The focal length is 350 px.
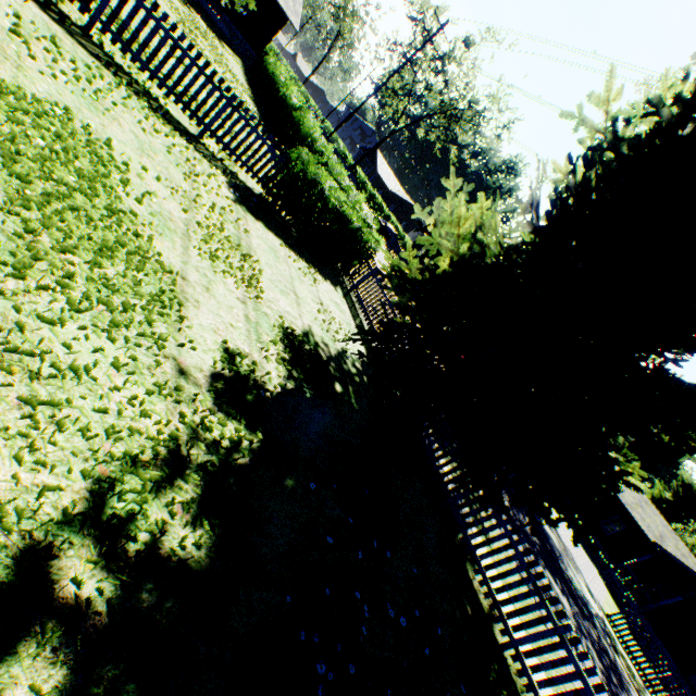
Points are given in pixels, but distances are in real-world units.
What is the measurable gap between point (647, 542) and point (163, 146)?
40.3 meters

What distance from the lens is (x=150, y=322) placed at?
3777 mm

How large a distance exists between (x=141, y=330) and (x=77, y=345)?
71cm

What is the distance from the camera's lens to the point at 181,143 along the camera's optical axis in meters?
7.49

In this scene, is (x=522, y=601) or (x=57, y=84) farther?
(x=522, y=601)

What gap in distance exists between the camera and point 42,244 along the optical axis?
3.26 meters

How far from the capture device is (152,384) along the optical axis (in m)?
3.37

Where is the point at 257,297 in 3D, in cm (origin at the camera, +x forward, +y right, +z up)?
(620, -162, 90)

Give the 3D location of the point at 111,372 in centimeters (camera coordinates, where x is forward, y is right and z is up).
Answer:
(311, -212, -22)

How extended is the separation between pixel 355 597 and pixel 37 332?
162 inches

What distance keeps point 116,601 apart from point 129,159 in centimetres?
583

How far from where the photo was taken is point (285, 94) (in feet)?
65.1

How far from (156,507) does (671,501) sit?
76.1 meters

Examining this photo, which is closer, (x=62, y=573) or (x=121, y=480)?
(x=62, y=573)

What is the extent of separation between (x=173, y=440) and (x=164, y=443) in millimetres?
78

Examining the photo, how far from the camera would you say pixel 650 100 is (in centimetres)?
565

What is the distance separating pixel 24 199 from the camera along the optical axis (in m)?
3.34

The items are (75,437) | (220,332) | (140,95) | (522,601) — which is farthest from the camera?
(522,601)

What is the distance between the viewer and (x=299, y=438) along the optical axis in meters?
4.86

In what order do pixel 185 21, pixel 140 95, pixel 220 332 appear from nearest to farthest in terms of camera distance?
1. pixel 220 332
2. pixel 140 95
3. pixel 185 21

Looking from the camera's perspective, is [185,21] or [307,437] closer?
[307,437]

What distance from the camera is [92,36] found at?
6.80m

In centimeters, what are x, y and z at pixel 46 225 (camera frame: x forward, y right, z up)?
(340, -295, 119)
